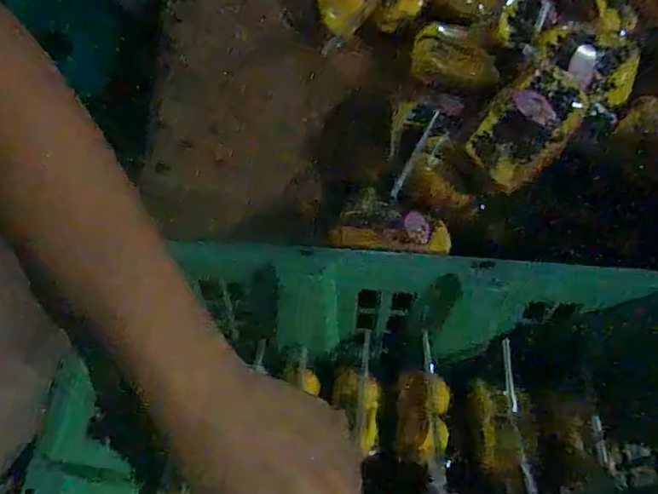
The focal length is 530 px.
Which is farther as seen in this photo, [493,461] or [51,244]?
[493,461]

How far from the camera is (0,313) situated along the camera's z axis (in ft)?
0.928

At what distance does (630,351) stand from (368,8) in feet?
1.340

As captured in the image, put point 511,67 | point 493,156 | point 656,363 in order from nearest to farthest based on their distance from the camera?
point 656,363, point 493,156, point 511,67

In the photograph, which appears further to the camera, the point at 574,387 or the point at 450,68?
the point at 450,68

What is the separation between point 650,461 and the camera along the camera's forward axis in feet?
1.197

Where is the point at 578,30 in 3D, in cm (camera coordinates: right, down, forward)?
(21.8, -18.9, 46.2)

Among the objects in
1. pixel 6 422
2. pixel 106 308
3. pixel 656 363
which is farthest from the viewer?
pixel 656 363

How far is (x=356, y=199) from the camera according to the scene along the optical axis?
0.494 metres

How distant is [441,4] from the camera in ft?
1.825

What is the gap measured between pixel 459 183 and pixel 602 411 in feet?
0.676

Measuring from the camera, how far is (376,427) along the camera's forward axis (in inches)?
15.23

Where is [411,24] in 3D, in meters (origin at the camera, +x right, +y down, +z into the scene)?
(0.088, -0.239, 0.567)

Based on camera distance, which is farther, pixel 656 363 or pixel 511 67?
pixel 511 67

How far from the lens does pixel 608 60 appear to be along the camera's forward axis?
1.619ft

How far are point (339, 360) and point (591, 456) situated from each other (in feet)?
0.625

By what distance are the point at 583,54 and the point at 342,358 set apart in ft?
1.162

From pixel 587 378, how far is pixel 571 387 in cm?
1.3

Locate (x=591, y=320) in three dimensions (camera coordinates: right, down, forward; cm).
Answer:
(18.5, 5.2, 37.3)

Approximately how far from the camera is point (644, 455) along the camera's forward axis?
366 millimetres

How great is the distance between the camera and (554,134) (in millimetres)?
440

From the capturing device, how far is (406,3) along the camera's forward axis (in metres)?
0.544

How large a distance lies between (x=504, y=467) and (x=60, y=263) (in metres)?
0.321
